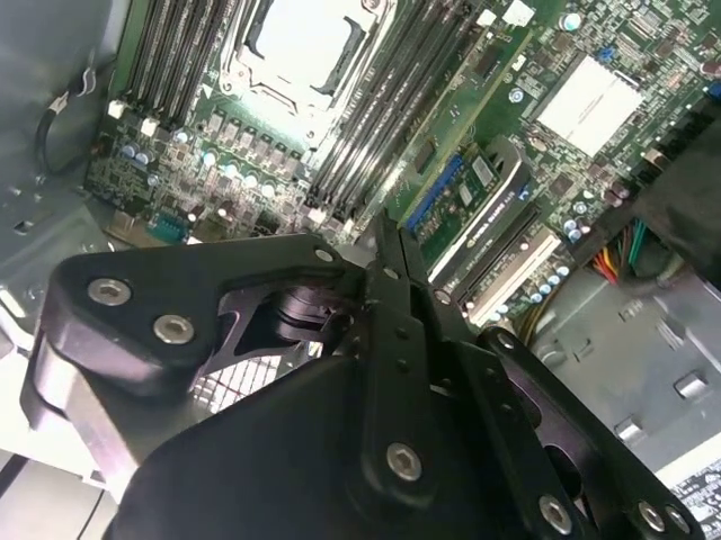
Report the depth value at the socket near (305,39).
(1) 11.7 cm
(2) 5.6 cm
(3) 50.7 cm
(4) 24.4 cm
4
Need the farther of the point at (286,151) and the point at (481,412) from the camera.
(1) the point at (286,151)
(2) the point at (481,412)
1
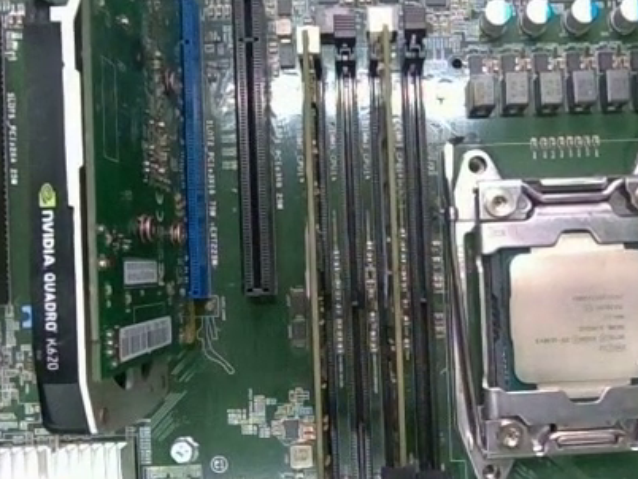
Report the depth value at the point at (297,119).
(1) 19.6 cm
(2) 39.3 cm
1
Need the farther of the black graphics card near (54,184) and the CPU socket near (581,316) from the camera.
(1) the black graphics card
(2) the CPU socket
2
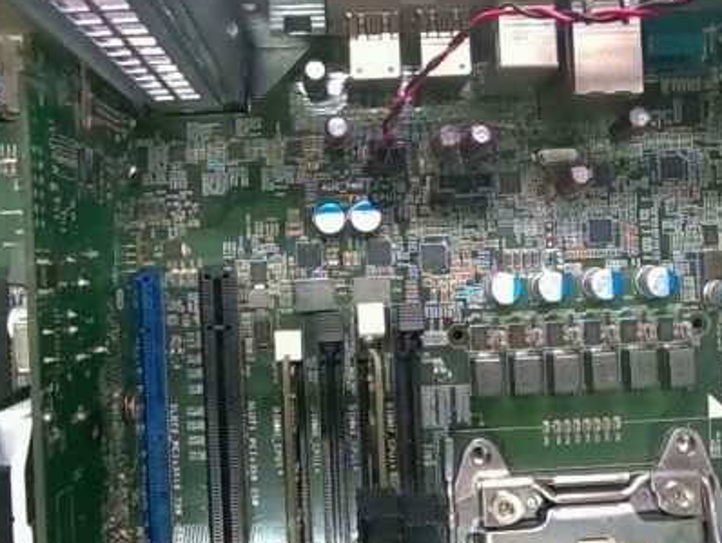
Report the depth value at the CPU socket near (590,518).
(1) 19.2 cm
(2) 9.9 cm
1
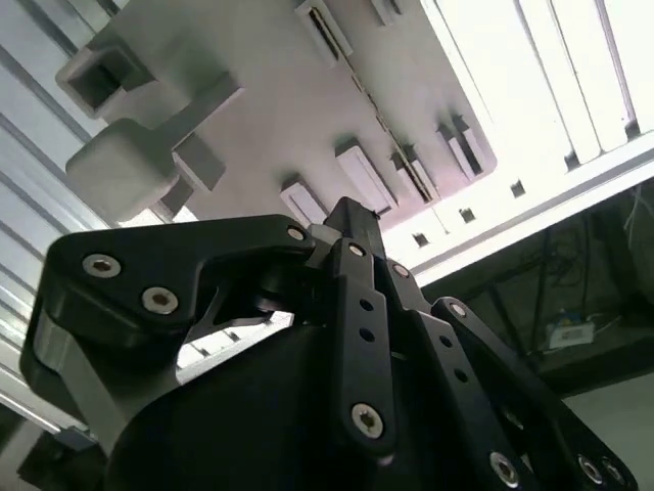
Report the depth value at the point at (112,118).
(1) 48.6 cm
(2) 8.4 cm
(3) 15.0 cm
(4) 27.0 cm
4
